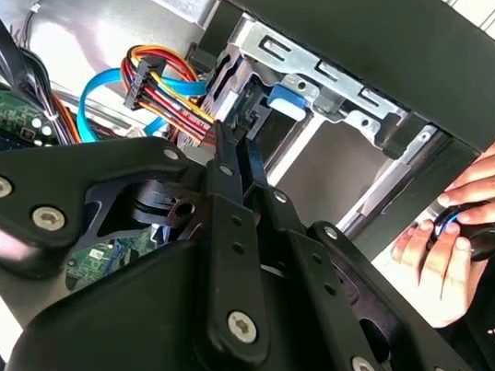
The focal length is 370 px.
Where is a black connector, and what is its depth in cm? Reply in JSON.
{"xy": [150, 64], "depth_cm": 15.4}
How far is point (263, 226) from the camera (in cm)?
11.5
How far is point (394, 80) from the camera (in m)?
0.139
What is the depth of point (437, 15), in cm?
12.8
